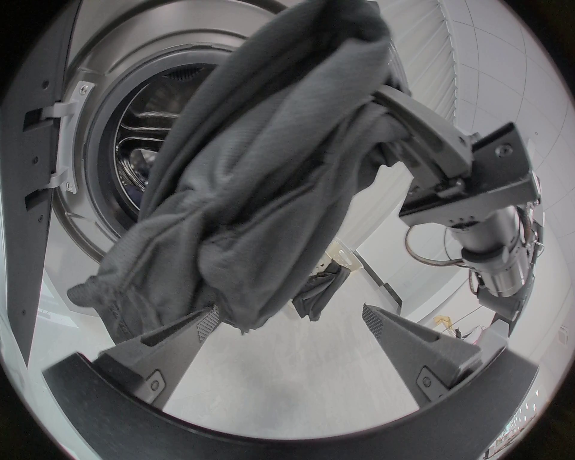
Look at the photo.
true distance the point at (304, 332) to the point at (354, 233) (m) = 1.642
closer to viewer the point at (423, 228) vs the point at (304, 332) = point at (304, 332)
the point at (342, 293) distance to camera (m) = 1.193
